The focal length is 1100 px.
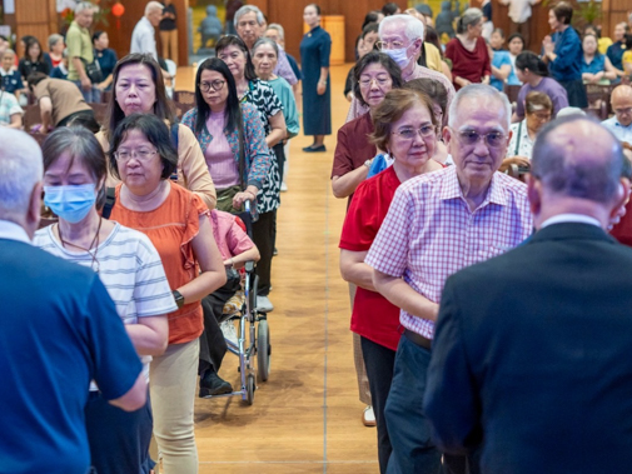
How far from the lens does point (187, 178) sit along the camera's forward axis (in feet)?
16.4

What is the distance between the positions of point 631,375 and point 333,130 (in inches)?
576

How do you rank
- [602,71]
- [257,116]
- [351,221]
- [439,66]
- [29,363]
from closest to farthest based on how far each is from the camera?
[29,363] < [351,221] < [257,116] < [439,66] < [602,71]

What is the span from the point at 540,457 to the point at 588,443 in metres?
0.09

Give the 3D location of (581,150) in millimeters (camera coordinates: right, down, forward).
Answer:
(508, -165, 2140)

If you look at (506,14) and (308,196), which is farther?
(506,14)

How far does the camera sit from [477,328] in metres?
2.14

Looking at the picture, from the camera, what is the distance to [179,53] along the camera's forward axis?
25.2m

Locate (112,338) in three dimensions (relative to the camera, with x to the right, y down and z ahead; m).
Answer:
(-0.43, 0.21, 2.29)

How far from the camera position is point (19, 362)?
214 cm

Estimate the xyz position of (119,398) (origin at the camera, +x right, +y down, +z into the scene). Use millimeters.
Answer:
(-426, 350, 2371)

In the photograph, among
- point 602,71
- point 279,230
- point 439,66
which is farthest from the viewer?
point 602,71

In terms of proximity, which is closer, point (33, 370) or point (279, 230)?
point (33, 370)

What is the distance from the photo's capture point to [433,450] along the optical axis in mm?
3360

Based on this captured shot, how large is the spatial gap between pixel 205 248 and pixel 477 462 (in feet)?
5.25

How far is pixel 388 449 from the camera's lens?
153 inches

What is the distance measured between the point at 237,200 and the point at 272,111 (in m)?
1.26

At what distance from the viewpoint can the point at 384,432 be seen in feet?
12.7

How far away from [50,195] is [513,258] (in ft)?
5.20

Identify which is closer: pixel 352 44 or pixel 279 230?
pixel 279 230

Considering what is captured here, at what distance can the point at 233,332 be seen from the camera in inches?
242

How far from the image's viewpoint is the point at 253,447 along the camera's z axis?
17.5ft

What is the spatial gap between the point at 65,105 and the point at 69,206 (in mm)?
6952
